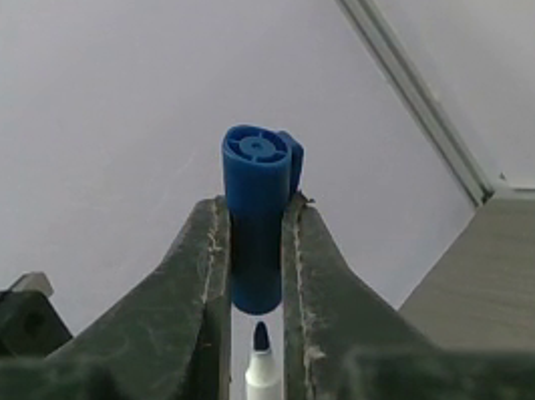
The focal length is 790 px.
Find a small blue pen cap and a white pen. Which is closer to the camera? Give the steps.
Small blue pen cap: pixel (260, 159), depth ≈ 13.7 cm
White pen: pixel (264, 382), depth ≈ 17.7 cm
Compare the depths: 13.7 < 17.7
Closer: small blue pen cap
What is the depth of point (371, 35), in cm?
101.1
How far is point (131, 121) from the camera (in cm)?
86.8
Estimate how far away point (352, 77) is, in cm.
100.8
